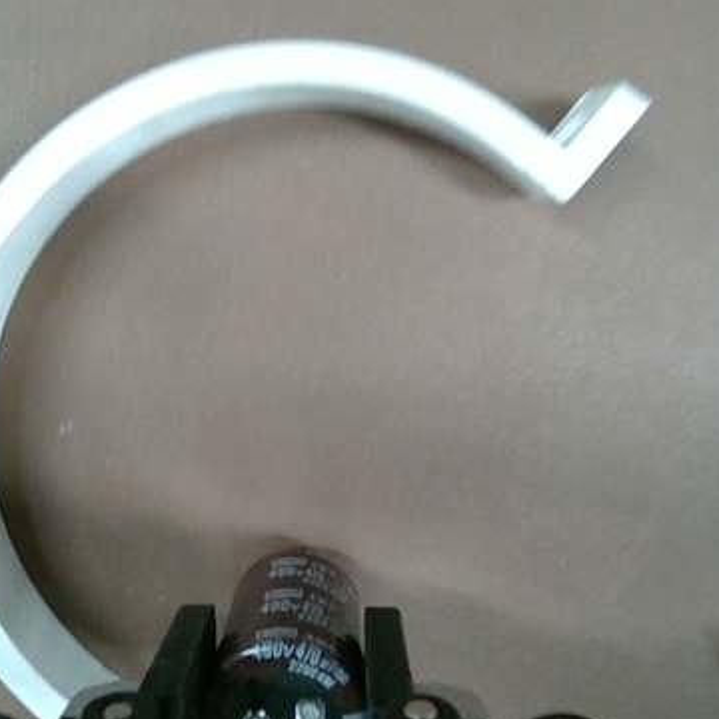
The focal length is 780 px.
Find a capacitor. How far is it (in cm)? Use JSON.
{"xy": [286, 690], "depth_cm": 13.6}
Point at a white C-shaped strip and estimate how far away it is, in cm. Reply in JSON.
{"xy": [184, 94], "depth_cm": 14.6}
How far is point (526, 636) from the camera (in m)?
0.191
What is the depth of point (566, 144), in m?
0.155
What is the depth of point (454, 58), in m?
0.171
